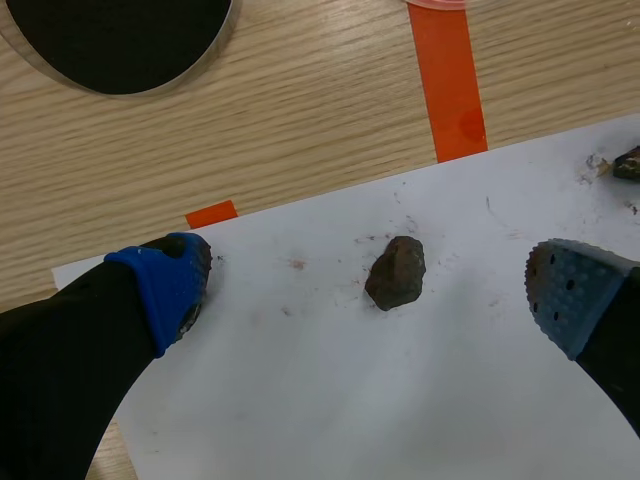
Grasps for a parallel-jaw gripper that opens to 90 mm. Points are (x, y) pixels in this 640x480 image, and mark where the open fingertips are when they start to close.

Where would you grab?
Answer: [[353, 251], [440, 293]]

